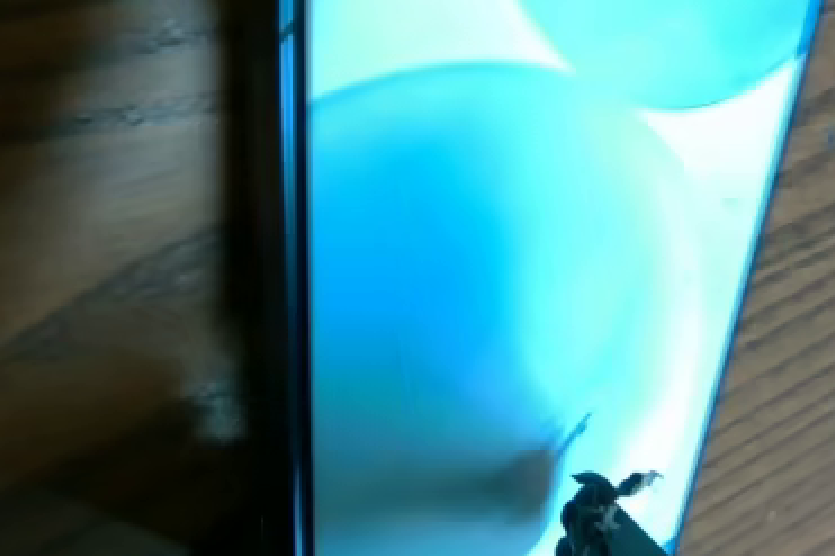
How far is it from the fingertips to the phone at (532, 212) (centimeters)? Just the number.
4.6
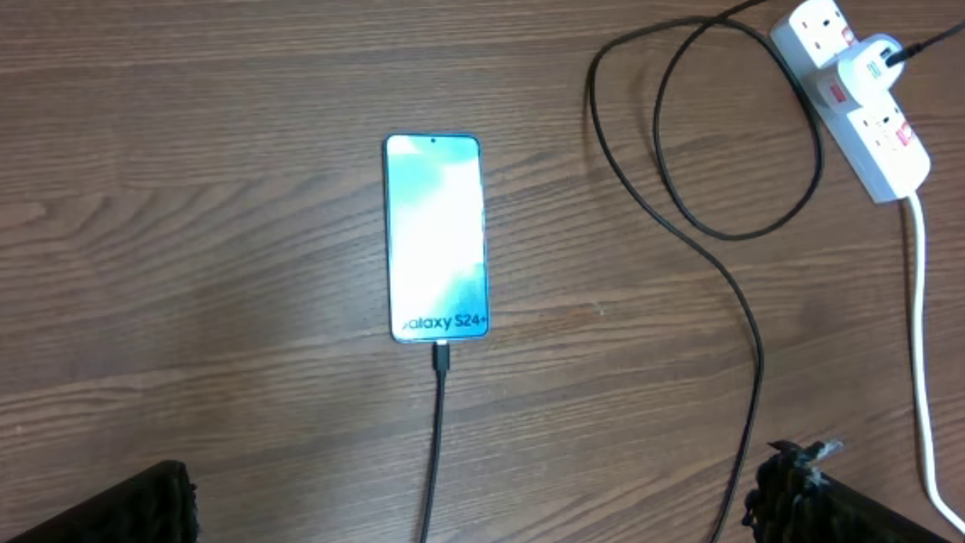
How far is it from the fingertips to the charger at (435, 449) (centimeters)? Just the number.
33.5
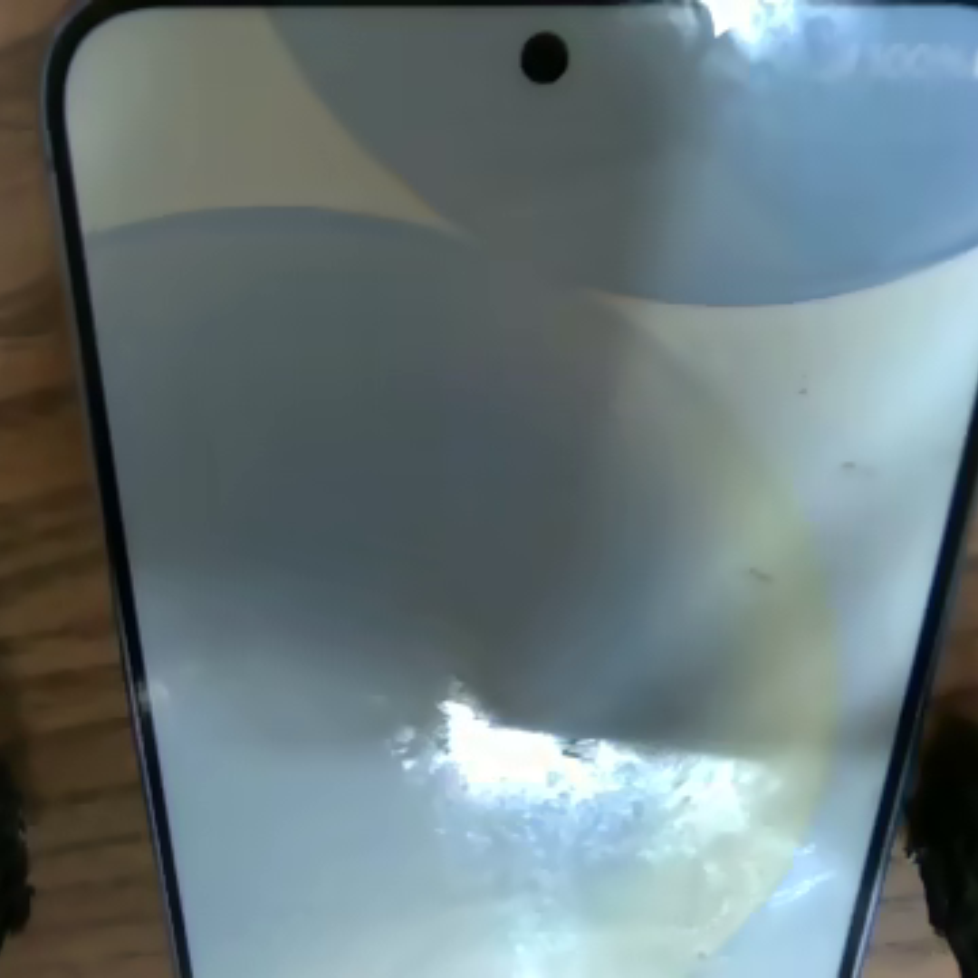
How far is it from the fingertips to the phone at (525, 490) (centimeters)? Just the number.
4.0
